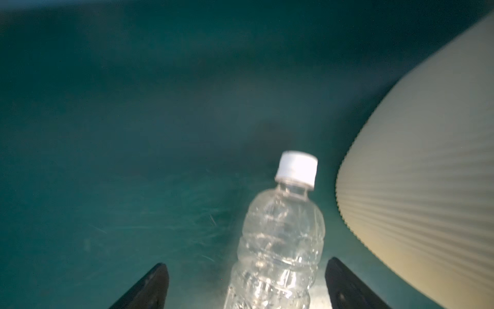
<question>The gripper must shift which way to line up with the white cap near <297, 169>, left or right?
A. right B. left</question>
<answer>A</answer>
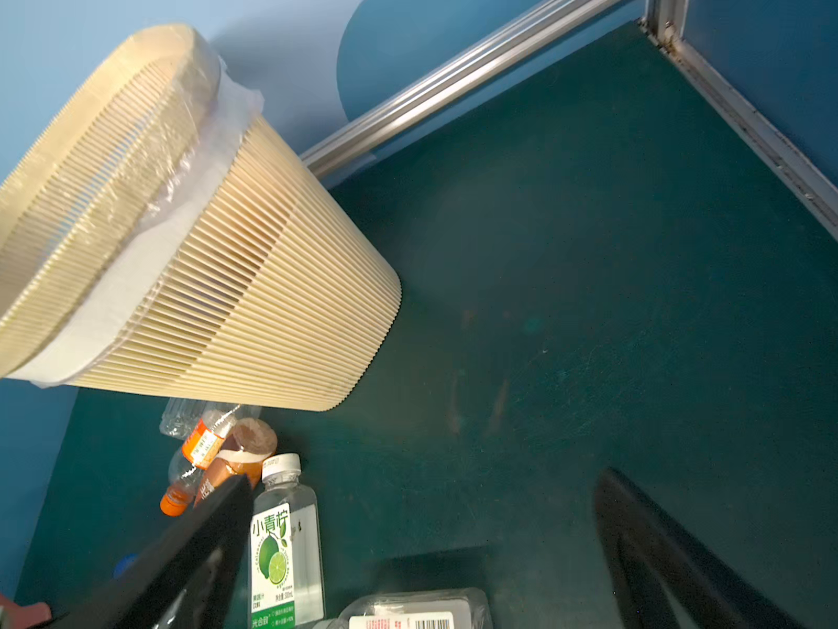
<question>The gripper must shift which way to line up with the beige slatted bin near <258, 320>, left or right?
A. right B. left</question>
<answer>B</answer>
